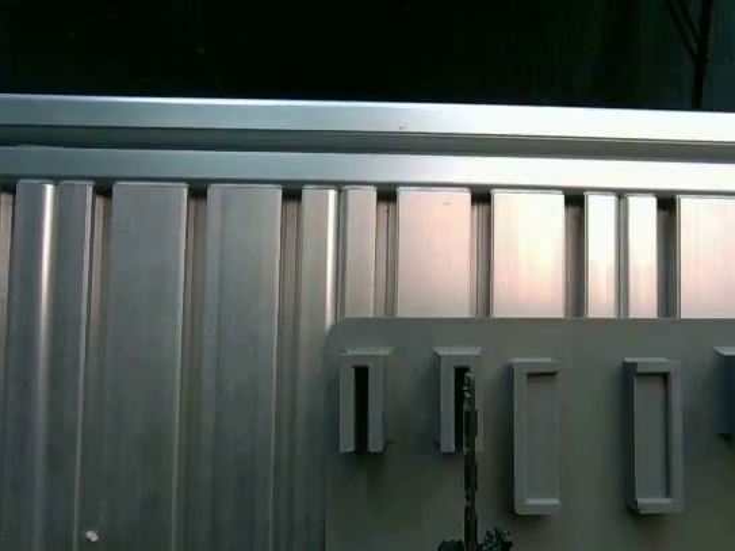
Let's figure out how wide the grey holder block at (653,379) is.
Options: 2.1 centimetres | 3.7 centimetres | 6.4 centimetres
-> 2.1 centimetres
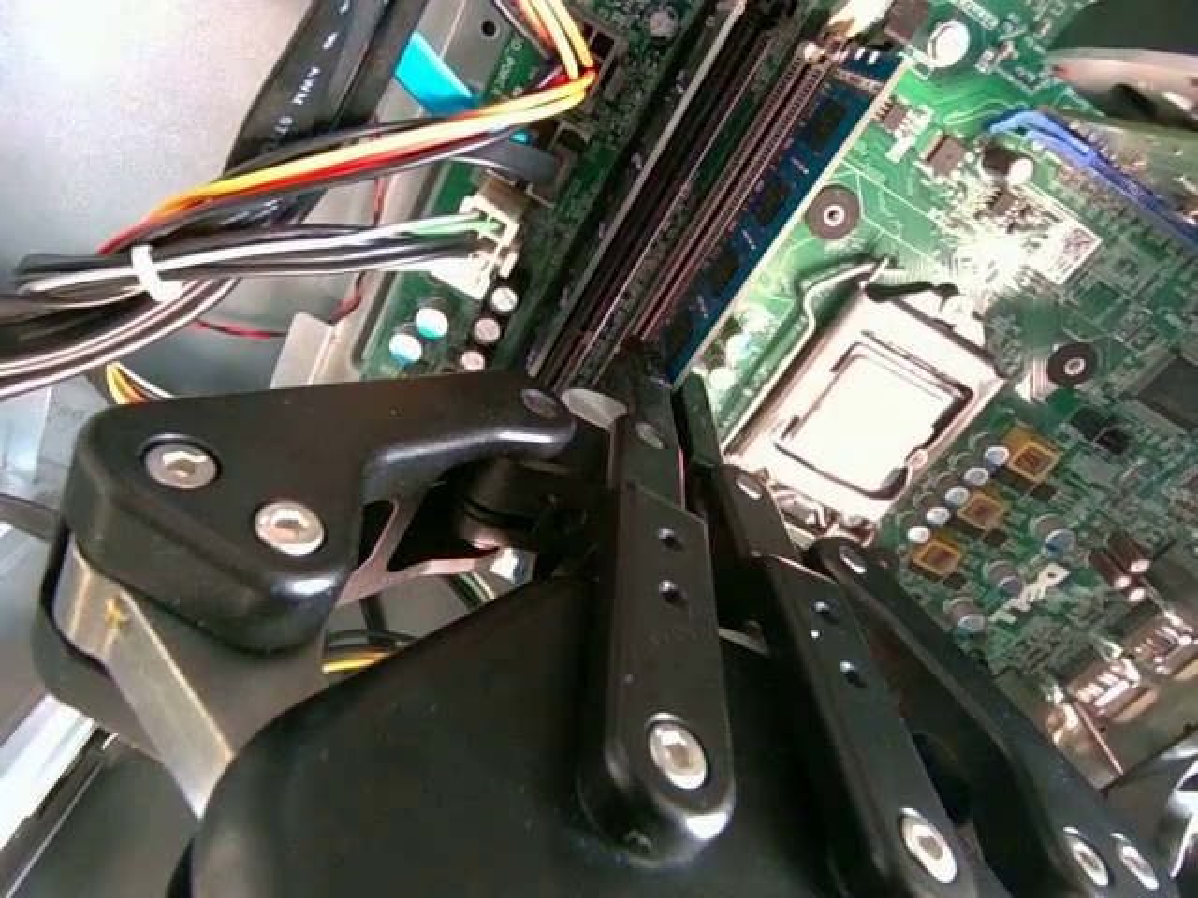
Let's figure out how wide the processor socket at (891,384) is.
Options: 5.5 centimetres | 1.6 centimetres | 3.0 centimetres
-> 5.5 centimetres
